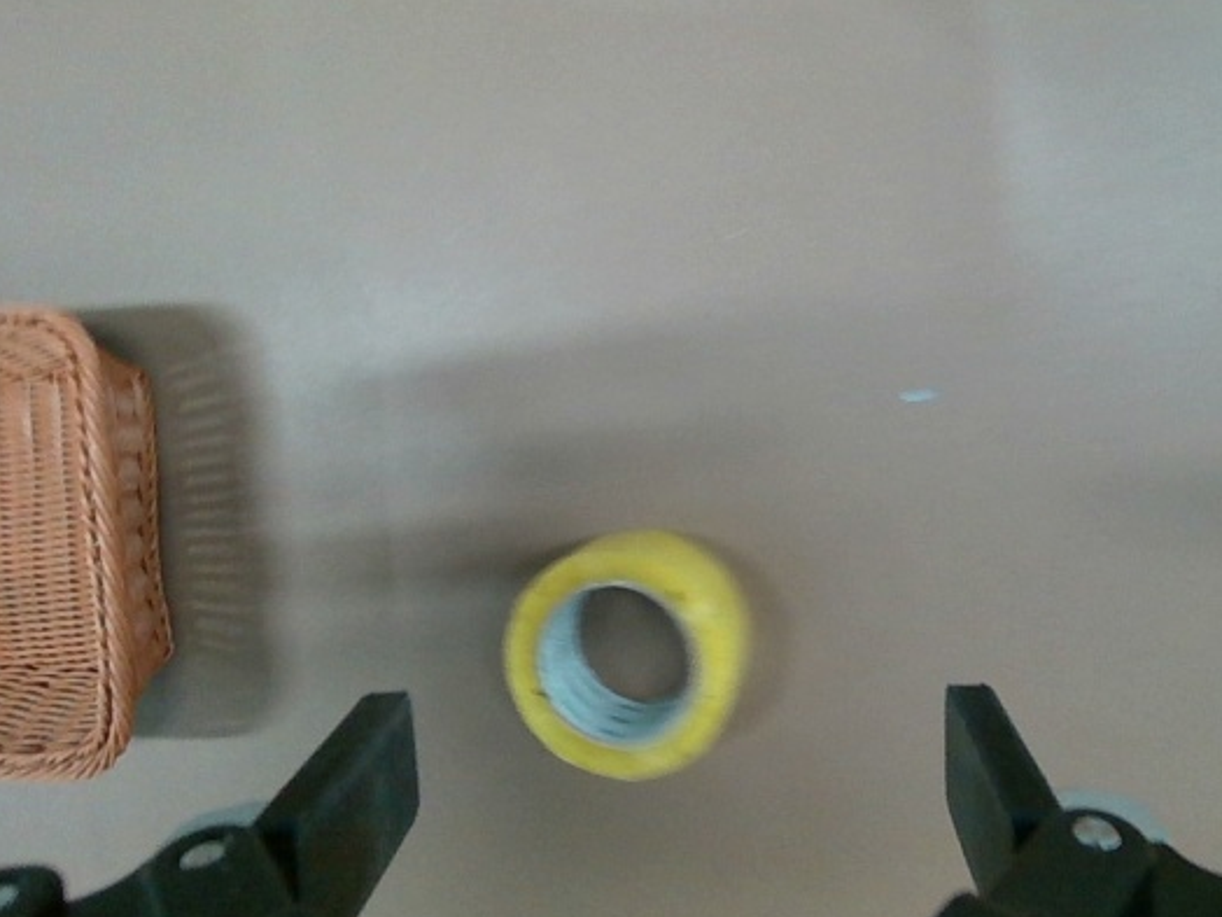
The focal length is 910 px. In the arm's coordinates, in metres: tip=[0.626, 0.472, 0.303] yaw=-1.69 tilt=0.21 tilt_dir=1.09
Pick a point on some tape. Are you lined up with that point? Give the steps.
Tape: pixel (602, 731)
Spot straight below the gripper: (834, 466)
Gap right in the image ≈ -0.110 m
Gap up in the image ≈ -0.124 m
Image right, in the arm's axes = (cos(yaw), sin(yaw)) = (cos(-1.69), sin(-1.69)) = (-0.119, -0.993)
Image up, in the arm's axes = (-sin(yaw), cos(yaw)) = (0.993, -0.119)
Move = gap right × image right + gap up × image up = -0.110 × (-0.119, -0.993) + (-0.124) × (0.993, -0.119) = (-0.110, 0.124) m
Target = tip + move = (0.626, 0.472) + (-0.110, 0.124) = (0.516, 0.596) m
Distance to move = √((-0.110)² + 0.124²) = 0.166 m
Lined up (within 0.02 m)? 0.166 ≥ 0.02, so no
